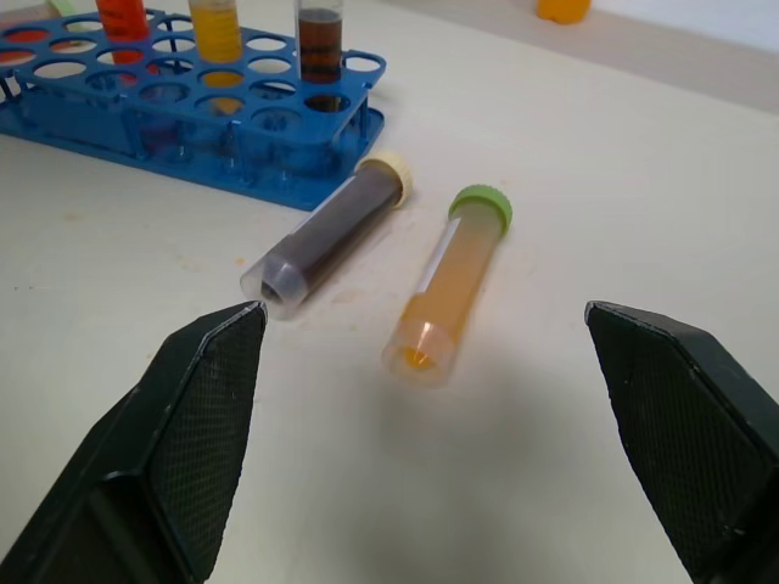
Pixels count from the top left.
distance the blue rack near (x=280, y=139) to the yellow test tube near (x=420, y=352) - 14 centimetres
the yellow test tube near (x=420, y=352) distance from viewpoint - 20 centimetres
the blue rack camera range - 26 centimetres
